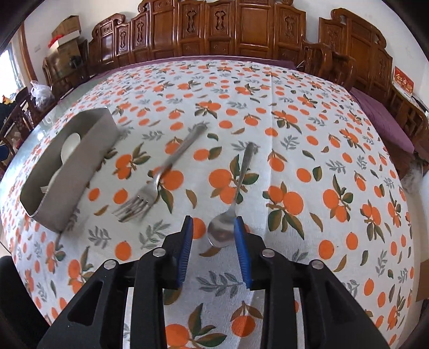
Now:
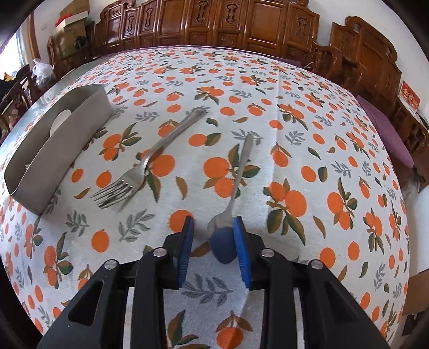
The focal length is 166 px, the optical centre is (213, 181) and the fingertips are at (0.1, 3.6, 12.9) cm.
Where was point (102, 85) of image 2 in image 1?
[106, 108]
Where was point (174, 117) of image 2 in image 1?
[178, 134]
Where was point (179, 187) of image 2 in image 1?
[189, 198]
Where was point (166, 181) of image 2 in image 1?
[177, 194]
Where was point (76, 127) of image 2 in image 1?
[88, 151]
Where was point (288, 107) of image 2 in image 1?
[282, 113]
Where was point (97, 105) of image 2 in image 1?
[104, 129]
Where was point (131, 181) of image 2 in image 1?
[146, 196]
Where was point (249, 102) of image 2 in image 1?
[245, 113]
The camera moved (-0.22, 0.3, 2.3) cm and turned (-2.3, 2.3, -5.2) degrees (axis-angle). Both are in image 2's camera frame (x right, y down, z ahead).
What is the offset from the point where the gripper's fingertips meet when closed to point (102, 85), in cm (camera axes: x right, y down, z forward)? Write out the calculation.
Match in image 1: (106, 108)
Lens distortion: too large to triangulate
Depth by eye ≈ 17.8 cm
Right of the camera ≈ -17.1 cm
Down from the camera ≈ -14.7 cm
From the fingertips = (right, down, depth) - fingertips = (-17.1, -14.7, 17.8) - (0.1, 3.6, 12.9) = (-17.2, -18.3, 4.9) cm
Would the fingertips close on that exact spot? no
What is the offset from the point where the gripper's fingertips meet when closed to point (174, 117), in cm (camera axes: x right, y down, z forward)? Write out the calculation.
Match in image 1: (178, 134)
Lens distortion: small
Without the rotation = (178, 134) rotated by (2.3, -2.3, 5.2) degrees = (175, 123)
Shift in y = 123 - 117 = 6 px, too small to triangulate
Depth by eye ≈ 20.6 cm
Right of the camera ≈ -5.2 cm
Down from the camera ≈ -8.5 cm
From the fingertips = (right, down, depth) - fingertips = (-5.2, -8.5, 20.6) - (0.1, 3.6, 12.9) = (-5.3, -12.1, 7.7) cm
Would the fingertips close on that exact spot? no
